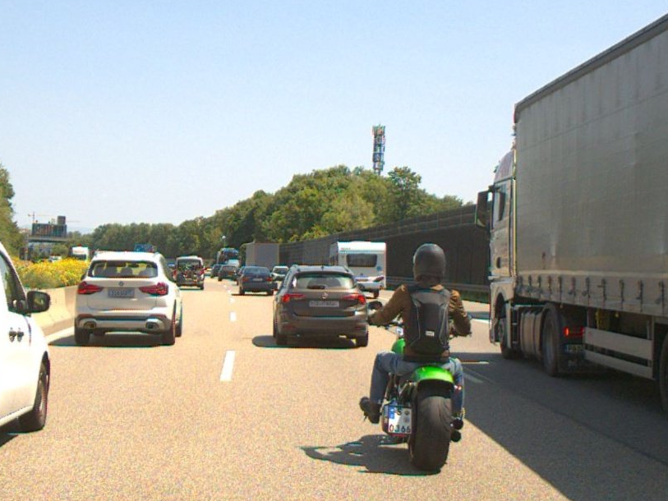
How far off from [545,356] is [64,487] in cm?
1223

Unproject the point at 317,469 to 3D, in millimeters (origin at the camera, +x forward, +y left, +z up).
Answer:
(10061, 127, -1576)

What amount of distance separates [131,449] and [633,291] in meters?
6.63

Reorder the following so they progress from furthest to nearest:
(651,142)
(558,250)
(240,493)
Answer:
(558,250)
(651,142)
(240,493)

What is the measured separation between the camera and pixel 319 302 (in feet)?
79.0

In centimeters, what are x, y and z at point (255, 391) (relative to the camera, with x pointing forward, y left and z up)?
(1617, 96, -164)

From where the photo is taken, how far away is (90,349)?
23.2 m

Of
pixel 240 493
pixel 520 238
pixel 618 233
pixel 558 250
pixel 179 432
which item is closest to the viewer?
pixel 240 493

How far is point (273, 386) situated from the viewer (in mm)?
16798

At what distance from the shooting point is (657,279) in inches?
564

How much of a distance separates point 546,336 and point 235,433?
8863 mm

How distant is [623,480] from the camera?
9887mm

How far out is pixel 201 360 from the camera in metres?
20.8

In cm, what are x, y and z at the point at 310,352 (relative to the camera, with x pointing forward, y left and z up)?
(2350, 44, -172)

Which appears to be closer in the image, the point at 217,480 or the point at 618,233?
the point at 217,480

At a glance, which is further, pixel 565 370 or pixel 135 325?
pixel 135 325

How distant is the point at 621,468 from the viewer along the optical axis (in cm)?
1048

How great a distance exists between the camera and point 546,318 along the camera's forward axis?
20.0 meters

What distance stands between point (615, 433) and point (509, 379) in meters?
6.08

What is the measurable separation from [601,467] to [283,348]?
46.1 ft

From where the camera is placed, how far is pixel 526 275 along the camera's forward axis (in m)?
21.1

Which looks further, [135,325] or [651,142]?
[135,325]

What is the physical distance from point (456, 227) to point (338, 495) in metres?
70.6
